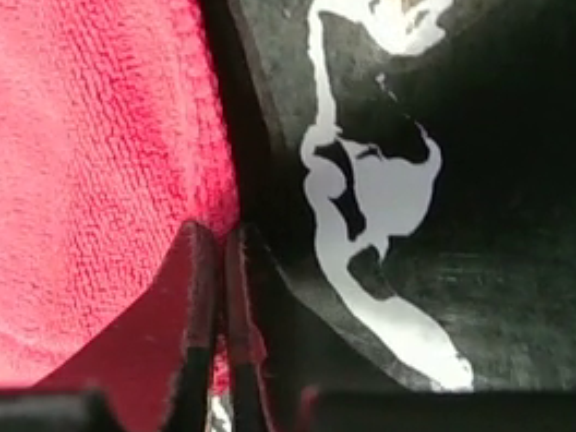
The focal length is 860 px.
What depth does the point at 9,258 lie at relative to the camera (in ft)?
0.595

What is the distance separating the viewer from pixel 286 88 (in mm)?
133

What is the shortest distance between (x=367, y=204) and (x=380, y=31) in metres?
0.029

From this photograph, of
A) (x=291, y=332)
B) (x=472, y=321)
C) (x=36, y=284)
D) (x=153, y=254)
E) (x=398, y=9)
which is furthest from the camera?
(x=36, y=284)

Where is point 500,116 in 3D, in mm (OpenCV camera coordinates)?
(29, -14, 119)

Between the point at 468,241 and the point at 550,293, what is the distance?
0.014 m

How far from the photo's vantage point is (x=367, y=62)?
12.4cm

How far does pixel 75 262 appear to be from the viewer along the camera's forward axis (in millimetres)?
172

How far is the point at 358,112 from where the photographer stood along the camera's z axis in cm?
12.9

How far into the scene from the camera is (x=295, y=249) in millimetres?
149

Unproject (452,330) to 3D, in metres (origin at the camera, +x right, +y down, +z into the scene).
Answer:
(0.026, 0.018, 0.142)

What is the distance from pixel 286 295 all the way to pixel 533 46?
4.5cm

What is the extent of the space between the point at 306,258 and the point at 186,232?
0.075 feet

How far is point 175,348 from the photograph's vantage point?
92 millimetres

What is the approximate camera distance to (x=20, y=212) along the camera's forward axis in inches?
6.80

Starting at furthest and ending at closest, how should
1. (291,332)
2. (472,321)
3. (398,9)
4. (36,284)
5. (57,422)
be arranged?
1. (36,284)
2. (472,321)
3. (398,9)
4. (291,332)
5. (57,422)

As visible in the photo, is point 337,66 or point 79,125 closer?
point 337,66

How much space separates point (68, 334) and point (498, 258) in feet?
0.312

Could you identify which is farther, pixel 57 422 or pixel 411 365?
pixel 411 365

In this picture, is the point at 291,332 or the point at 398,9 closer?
the point at 291,332

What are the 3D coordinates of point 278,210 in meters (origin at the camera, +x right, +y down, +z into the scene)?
(-0.002, -0.001, 0.146)

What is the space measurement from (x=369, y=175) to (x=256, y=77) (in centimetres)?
2.4

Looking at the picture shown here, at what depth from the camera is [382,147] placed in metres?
0.130
